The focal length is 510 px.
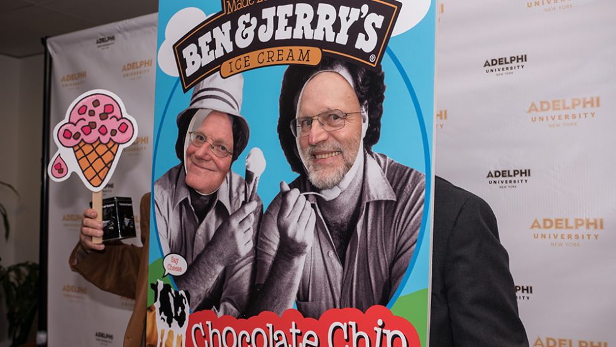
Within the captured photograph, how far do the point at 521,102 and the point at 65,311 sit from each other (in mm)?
2873

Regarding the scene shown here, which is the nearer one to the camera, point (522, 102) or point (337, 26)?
point (337, 26)

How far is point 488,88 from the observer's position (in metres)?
2.19

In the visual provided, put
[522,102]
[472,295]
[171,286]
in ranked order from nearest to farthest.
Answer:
[472,295] → [171,286] → [522,102]

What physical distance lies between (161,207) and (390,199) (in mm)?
844

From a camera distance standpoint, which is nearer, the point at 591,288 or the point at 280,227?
the point at 280,227

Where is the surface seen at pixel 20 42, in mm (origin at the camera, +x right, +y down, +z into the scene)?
(-2622, -1195, 4691)

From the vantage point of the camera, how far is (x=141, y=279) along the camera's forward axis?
1986 mm

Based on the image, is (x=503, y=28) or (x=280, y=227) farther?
(x=503, y=28)

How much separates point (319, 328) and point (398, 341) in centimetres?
23

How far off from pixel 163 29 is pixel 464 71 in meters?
1.27

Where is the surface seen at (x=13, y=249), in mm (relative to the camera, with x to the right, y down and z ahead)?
(-2831, 734, 4945)

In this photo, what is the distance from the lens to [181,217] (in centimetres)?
174

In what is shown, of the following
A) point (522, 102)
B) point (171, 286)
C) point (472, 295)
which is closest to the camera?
point (472, 295)

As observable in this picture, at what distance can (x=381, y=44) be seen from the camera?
1400 mm

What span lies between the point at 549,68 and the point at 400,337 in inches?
53.1

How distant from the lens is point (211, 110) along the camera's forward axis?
67.2 inches

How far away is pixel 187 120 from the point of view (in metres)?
1.76

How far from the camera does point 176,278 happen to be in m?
1.72

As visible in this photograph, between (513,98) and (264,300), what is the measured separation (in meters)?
1.34

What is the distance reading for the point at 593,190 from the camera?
1.97 meters

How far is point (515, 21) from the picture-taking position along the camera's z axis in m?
2.14

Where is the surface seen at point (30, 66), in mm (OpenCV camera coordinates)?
(-2731, -1055, 5062)
